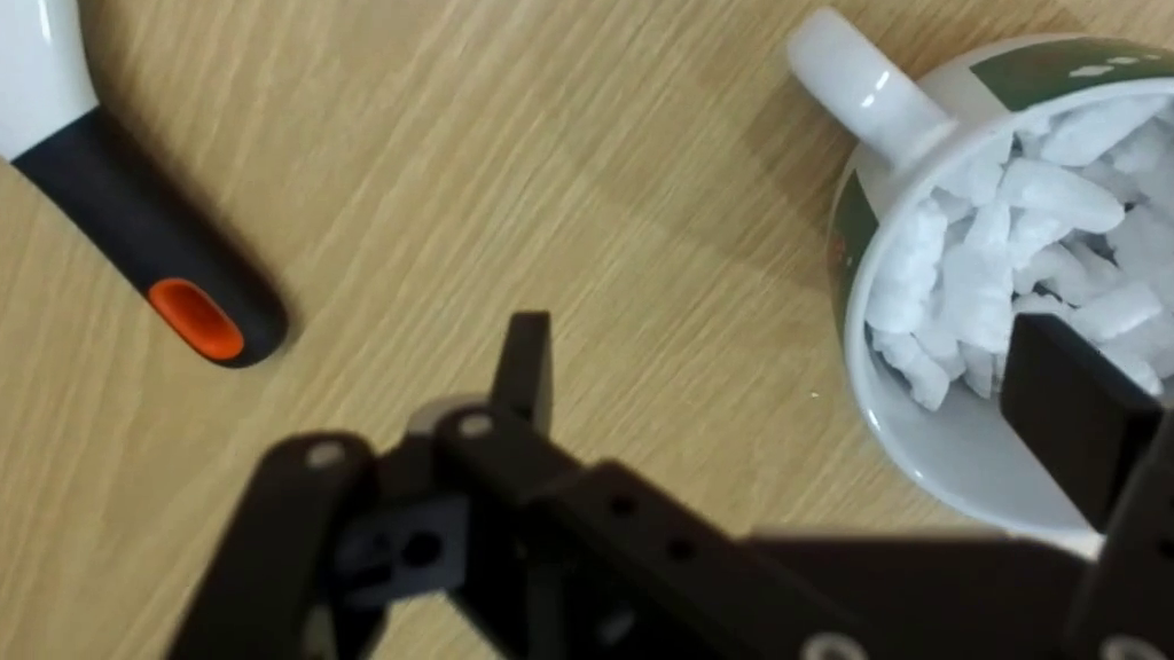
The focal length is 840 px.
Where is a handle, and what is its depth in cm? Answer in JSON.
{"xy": [88, 165], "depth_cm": 26.8}
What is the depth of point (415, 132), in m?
0.286
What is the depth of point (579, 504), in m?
0.091
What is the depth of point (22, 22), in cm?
25.1
